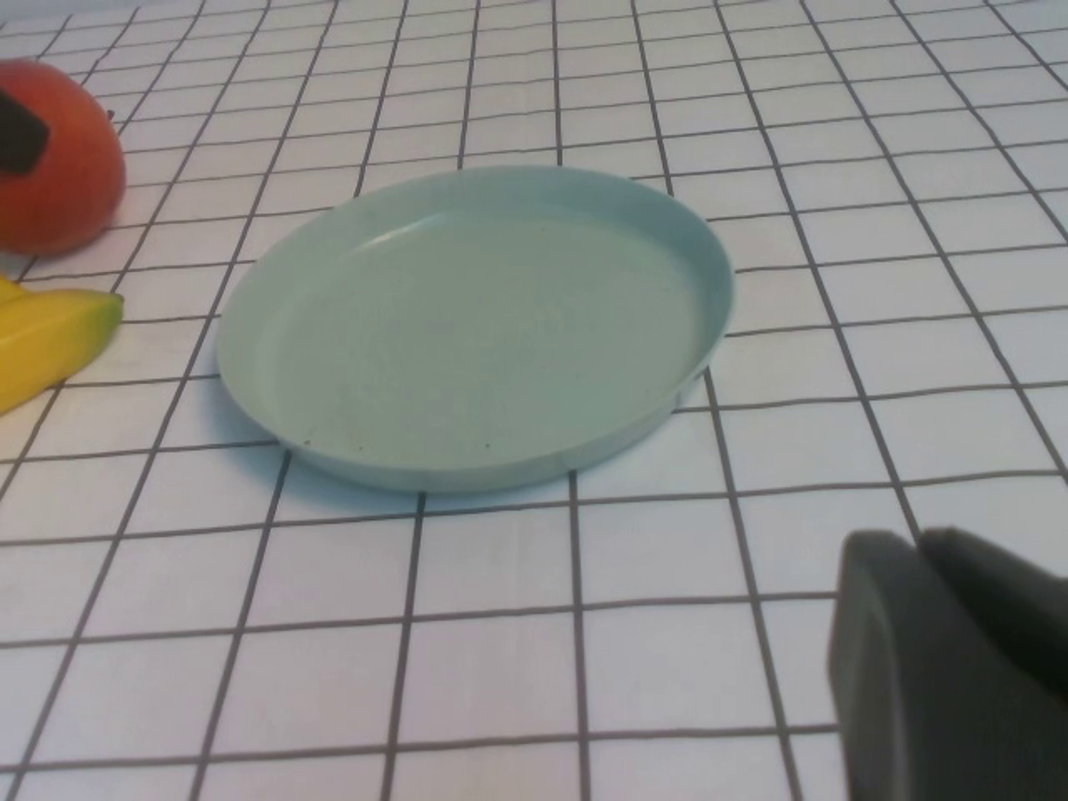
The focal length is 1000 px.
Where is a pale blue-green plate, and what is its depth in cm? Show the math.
Location: (474, 326)
Edge pixels: (217, 357), (731, 305)
Size in pixels = √((731 - 217)² + (357 - 305)²) = 517 px
True size ≈ 18.1 cm
Distance = focal length × true size / size in pixels = 1000 × 18.1 / 517 = 35.0 cm
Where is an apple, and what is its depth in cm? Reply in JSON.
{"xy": [59, 159], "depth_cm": 42.8}
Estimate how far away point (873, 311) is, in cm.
37.3
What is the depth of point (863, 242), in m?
0.41
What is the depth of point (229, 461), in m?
0.34
